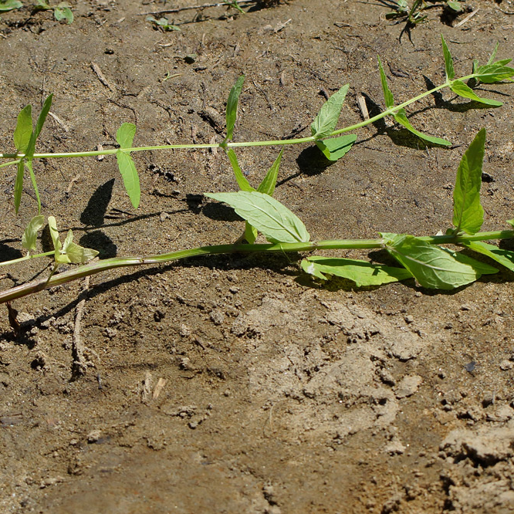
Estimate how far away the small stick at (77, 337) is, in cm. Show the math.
Edge pixels: (84, 277), (84, 374)
Physical size ~ 30.9 cm
Size in pixels = 374 - 277 = 97 px
Focal length ~ 640 px
Distance = focal length * physical size / size in pixels = 640 * 30.9 / 97 = 203.9 cm
